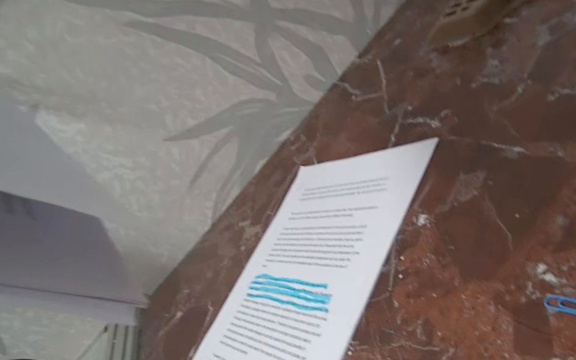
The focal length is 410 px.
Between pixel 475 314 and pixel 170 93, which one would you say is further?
pixel 170 93

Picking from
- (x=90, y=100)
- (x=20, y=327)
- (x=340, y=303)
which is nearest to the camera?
(x=340, y=303)

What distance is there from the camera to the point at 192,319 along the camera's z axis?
19.79 inches

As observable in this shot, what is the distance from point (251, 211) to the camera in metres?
0.575

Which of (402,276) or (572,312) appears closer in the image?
(572,312)

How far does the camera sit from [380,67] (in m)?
0.544

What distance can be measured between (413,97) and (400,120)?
29mm

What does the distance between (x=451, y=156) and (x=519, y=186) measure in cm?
7.8

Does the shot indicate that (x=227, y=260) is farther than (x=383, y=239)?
Yes

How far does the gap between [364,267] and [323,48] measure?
0.459 m

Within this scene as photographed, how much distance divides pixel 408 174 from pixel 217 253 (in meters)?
0.309

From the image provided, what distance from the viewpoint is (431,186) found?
1.040ft

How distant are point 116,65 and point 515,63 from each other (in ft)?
1.725

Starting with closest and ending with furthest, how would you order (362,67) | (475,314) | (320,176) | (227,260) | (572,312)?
1. (572,312)
2. (475,314)
3. (320,176)
4. (227,260)
5. (362,67)

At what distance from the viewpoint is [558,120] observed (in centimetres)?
25.7

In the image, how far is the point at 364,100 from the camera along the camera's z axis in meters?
0.520

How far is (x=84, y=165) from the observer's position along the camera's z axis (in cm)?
68.1

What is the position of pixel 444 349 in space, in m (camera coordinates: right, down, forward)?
(0.089, 0.091, 0.214)

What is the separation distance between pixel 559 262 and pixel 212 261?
0.452 metres

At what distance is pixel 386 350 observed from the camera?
0.248 metres

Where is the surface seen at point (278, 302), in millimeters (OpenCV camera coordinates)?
(-8, 107, 384)

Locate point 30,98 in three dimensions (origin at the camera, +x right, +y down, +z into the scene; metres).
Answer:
(-0.320, -0.088, 0.650)

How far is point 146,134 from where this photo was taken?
686 mm
